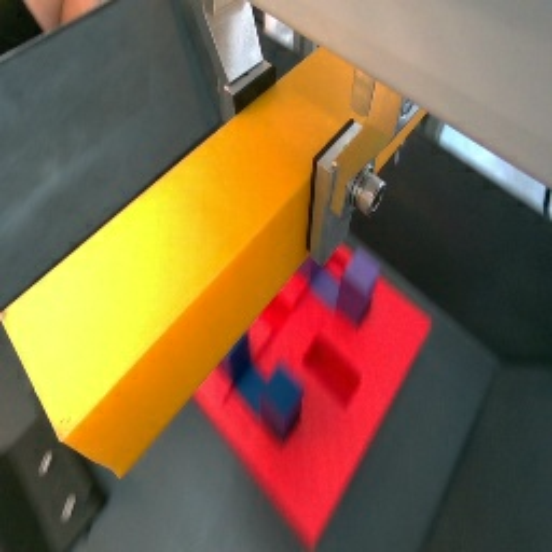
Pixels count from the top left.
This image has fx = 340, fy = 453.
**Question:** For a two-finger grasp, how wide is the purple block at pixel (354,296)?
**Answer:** 1.3 inches or so.

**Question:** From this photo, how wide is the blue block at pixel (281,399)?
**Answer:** It measures about 1.4 inches.

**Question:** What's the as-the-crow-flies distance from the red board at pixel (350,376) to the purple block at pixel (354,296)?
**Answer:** Around 2.9 inches.

